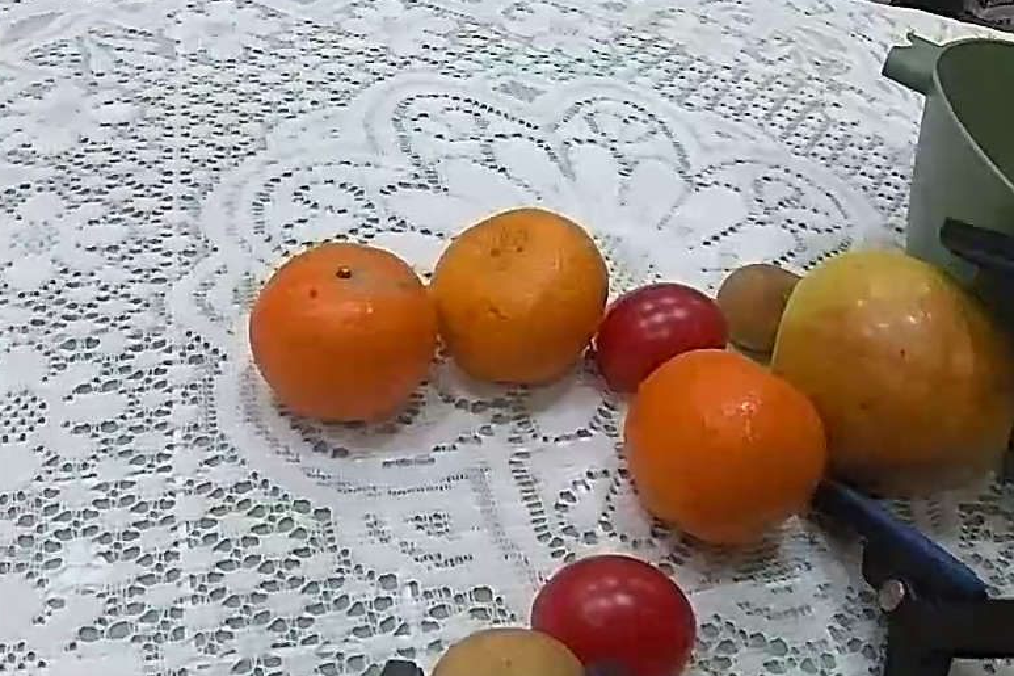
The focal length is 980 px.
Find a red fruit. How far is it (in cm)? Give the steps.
Location: (610, 609)
Endpoints: (547, 582), (692, 649)
Size in the image = √((692 - 547)² + (649 - 582)²) = 160 px
Real size ≈ 3.2 cm
Depth = focal length · real size / size in the image = 980 · 3.2 / 160 = 19.6 cm
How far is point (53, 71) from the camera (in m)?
0.331
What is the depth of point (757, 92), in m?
0.413
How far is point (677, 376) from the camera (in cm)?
21.5
